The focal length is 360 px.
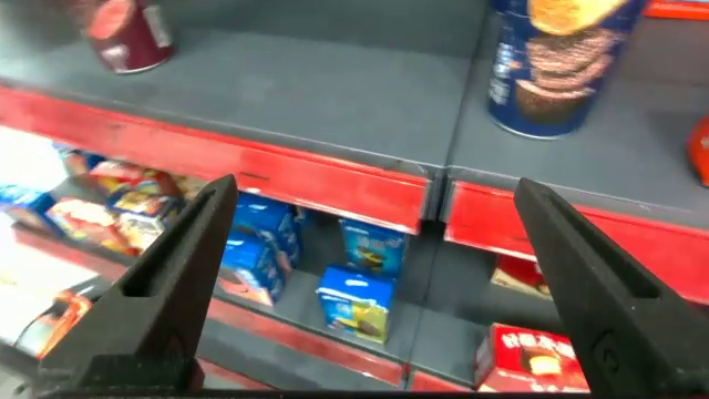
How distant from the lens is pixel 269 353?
0.747 meters

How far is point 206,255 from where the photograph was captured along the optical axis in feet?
0.316

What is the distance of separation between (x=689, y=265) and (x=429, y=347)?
1.263 ft

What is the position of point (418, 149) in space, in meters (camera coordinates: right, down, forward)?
(0.043, -0.033, 0.240)

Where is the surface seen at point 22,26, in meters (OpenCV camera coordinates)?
(-0.362, -0.190, 0.396)

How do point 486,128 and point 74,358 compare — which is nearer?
point 74,358

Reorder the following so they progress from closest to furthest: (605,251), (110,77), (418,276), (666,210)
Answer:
(605,251) < (666,210) < (110,77) < (418,276)

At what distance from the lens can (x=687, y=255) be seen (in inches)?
7.78

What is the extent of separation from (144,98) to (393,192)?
8.96 inches

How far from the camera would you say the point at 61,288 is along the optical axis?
102.5 cm

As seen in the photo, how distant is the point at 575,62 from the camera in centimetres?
20.3

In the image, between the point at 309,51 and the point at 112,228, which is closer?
the point at 309,51

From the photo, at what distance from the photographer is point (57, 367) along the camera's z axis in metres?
0.061

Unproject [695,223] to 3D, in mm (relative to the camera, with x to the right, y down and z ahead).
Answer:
(184, 13, 193)

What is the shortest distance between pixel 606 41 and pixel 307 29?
255mm

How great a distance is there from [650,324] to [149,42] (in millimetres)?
388

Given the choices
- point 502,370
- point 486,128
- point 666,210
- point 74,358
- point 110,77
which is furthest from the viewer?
point 502,370

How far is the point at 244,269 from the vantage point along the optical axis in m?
0.509

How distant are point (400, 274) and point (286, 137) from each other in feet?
1.252

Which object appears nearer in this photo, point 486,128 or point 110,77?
point 486,128

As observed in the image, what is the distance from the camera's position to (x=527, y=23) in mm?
203

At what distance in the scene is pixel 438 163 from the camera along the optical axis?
23.0cm

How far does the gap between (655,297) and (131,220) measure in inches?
25.12
